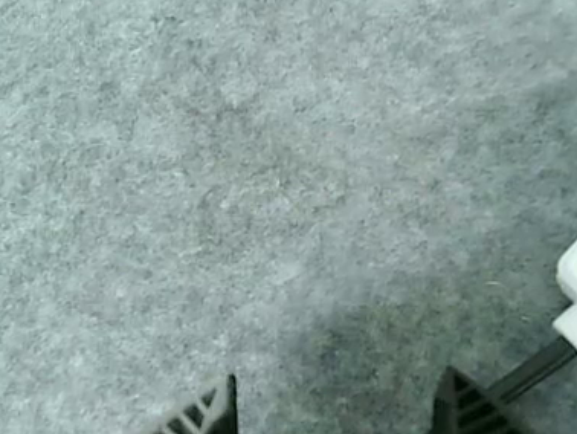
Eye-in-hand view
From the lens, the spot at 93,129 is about 0.227 metres away.
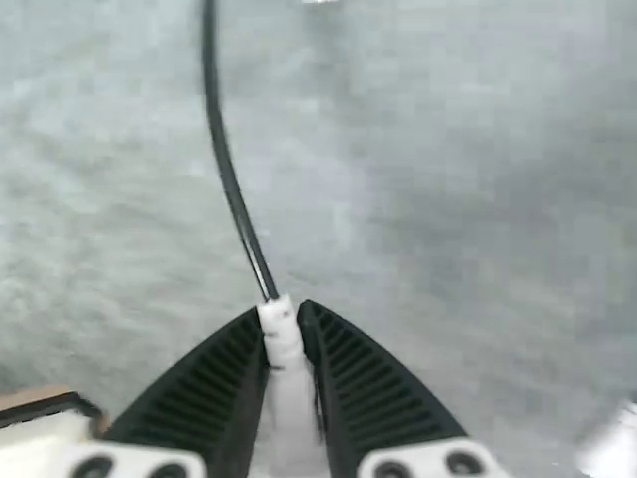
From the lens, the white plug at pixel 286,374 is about 0.116 metres away.
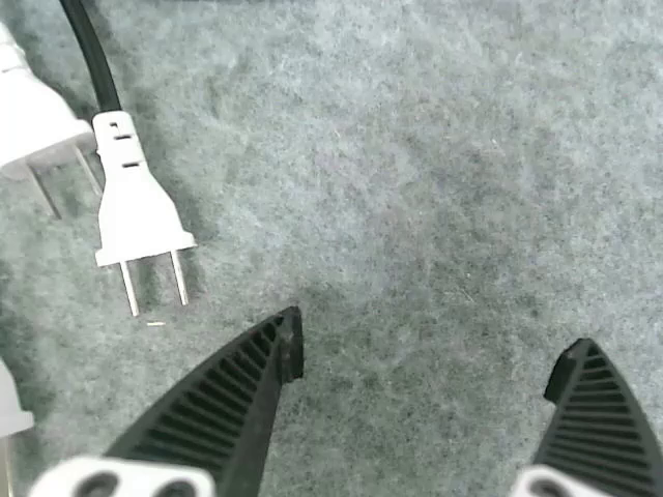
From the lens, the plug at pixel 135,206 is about 0.130 metres away.
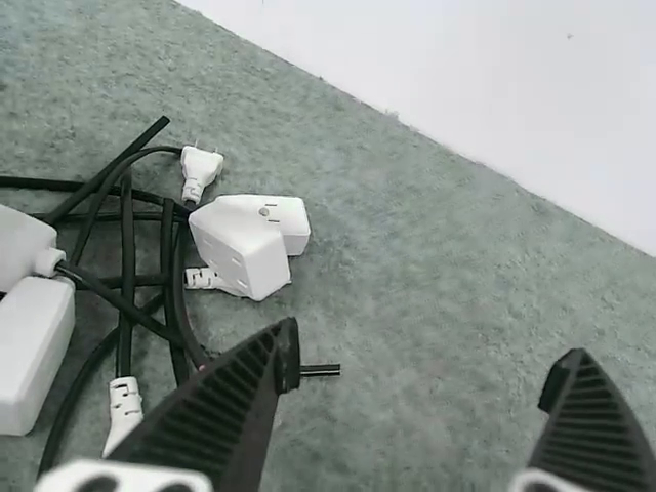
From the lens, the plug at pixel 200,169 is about 0.276 metres away.
